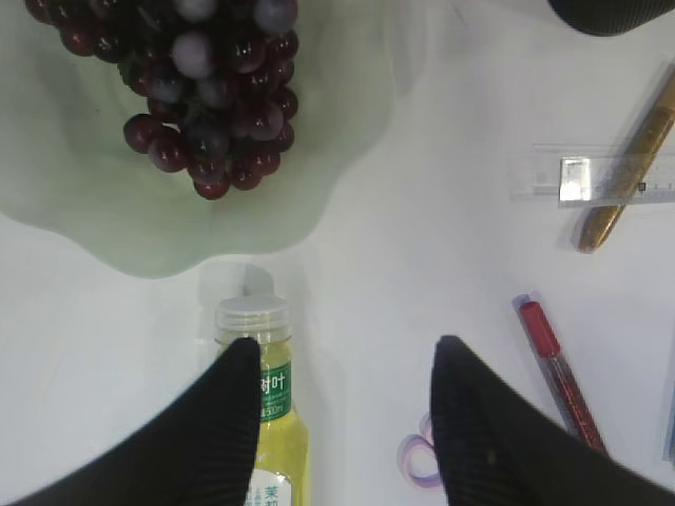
How far away does point x=239, y=475 sit from the point where this was shot?
=> Roughly 10.0 cm.
Camera distance of point x=345, y=386?
=> I'd say 31.9 cm.
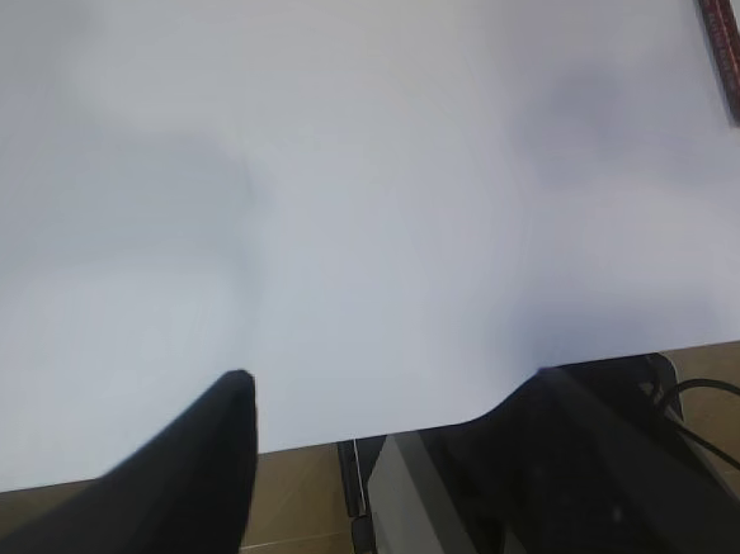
How far away does point x=616, y=135 sit from the point where this was shot?
=> Roughly 35.6 cm.
Camera distance of point x=263, y=337?
=> I'd say 34.7 cm.
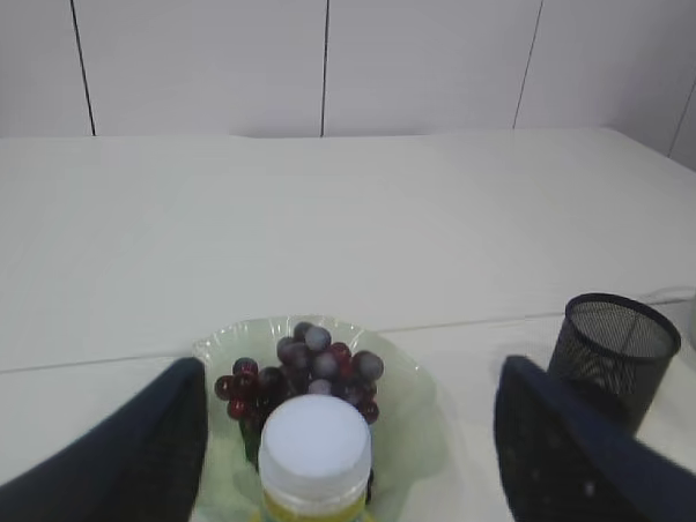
How far away does point x=316, y=507 sit from the point where this was shot?
=> Roughly 19.4 cm.
Camera distance of point x=263, y=241?
=> I'd say 71.5 cm.
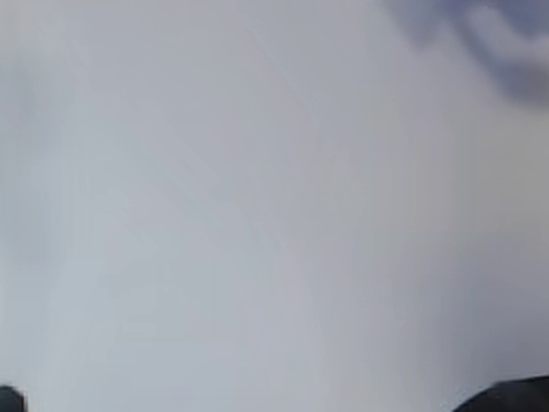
How far away does point x=141, y=199 sit from the point where this was shot?
=> Roughly 34.6 cm.
Camera distance of point x=532, y=381?
=> I'd say 36.8 cm.
